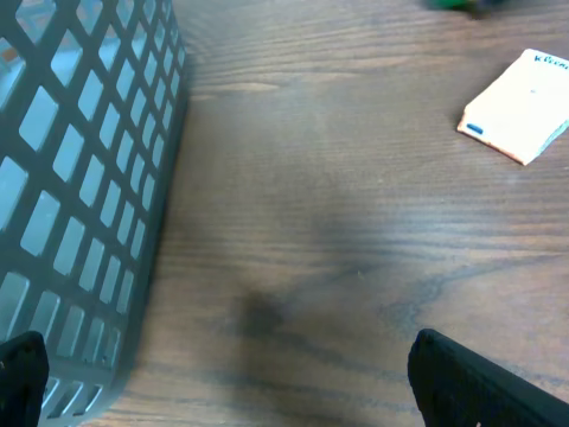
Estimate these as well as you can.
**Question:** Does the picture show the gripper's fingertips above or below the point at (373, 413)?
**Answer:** The gripper's fingertips appear above the point at (373, 413) in the picture.

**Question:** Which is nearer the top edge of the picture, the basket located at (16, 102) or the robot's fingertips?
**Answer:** The basket located at (16, 102) is nearer the top of the picture than the robot's fingertips.

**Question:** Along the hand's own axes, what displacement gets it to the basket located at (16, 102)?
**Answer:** You'd move 3.0 in to the left, 1.9 in up and 2.7 in forward.

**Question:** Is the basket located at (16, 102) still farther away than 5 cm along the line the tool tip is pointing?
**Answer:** yes

